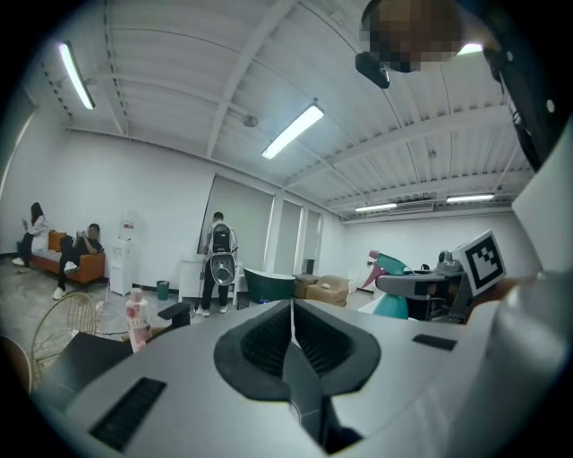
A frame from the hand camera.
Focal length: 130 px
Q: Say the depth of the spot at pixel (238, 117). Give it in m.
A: 1.59
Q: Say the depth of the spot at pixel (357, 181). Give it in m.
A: 2.86
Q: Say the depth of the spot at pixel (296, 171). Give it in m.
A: 2.92
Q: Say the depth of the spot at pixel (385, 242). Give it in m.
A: 3.83
